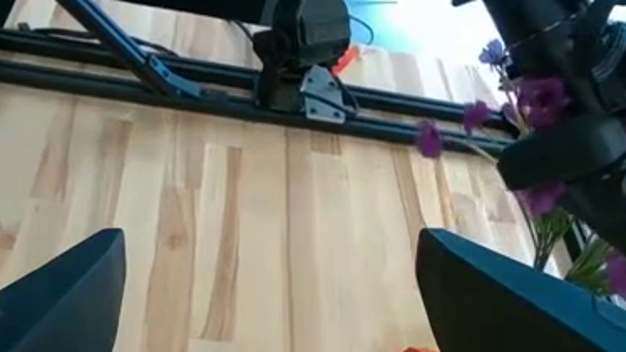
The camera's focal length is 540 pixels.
Tell me the distance from the camera to pixel <307, 96>. In cm, please.
Answer:
67.8 centimetres
Which one is closer to the lens, pixel <278, 52> or pixel <379, 139>, in this image?
Answer:
pixel <278, 52>
What's the as-the-crow-flies distance from pixel <278, 52> to pixel <71, 123>, in cm?
Answer:
24.9 centimetres
What's the camera's distance to pixel <271, 146>, in cm?
Answer:
66.0 centimetres
How far away from the viewer does pixel <282, 84> sit, in cm?
Answer:
65.1 centimetres
How far away does pixel <86, 116> sit from the point where this was shot, in cm?
Answer:
60.3 centimetres
From the camera, how far is pixel <71, 123>, in cm?
Answer:
59.0 centimetres
